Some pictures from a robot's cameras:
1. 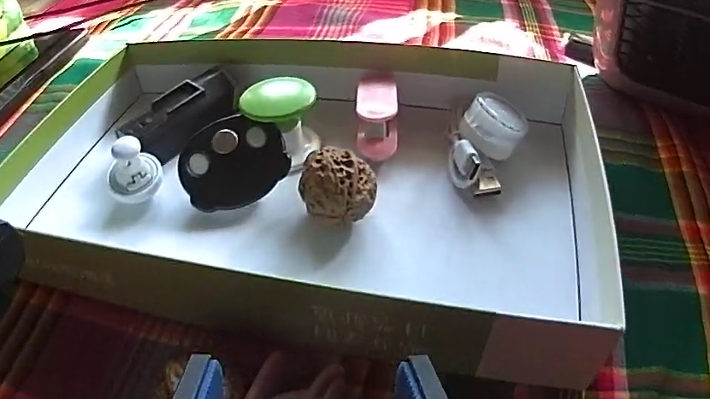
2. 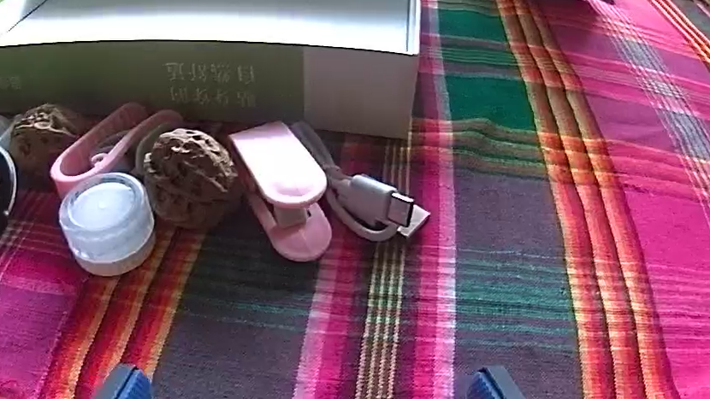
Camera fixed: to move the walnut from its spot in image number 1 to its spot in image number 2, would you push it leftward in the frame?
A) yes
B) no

A

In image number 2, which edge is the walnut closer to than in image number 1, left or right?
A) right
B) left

B

